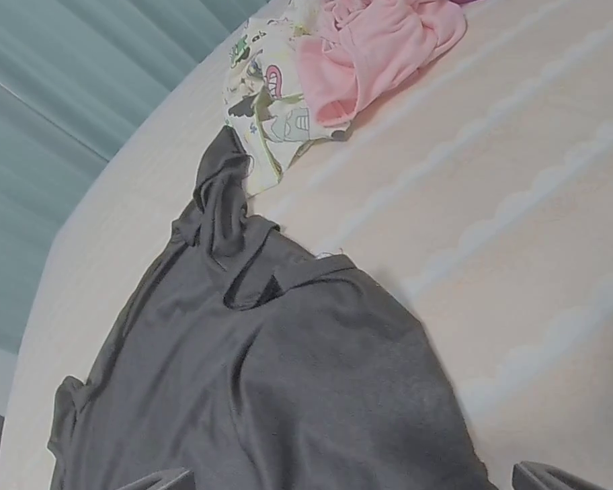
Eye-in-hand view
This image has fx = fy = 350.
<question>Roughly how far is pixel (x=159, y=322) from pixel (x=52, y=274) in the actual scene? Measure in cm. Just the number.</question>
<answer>93.3</answer>
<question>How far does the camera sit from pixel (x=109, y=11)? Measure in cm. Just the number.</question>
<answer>120.2</answer>
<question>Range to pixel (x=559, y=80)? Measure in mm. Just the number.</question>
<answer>213</answer>
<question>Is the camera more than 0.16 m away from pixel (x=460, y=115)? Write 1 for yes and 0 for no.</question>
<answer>1</answer>
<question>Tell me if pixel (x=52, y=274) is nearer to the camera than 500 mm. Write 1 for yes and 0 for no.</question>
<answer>0</answer>
